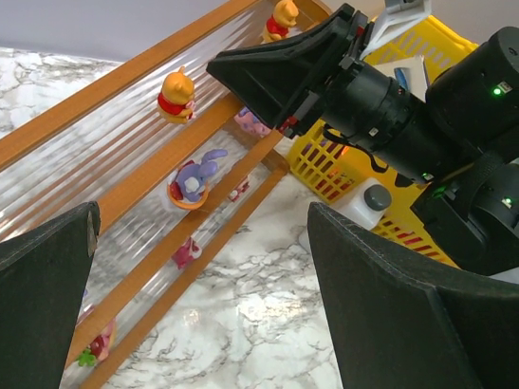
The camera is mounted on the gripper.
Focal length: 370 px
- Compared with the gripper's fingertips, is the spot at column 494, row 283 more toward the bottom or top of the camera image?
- bottom
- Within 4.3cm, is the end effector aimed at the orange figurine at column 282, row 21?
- no
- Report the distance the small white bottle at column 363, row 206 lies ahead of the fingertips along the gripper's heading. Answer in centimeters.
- 19.9cm
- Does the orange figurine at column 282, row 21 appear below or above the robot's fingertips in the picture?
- above
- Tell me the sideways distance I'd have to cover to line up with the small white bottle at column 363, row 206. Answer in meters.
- right: 0.205m
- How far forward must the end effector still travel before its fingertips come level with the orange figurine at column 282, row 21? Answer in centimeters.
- 28.2cm
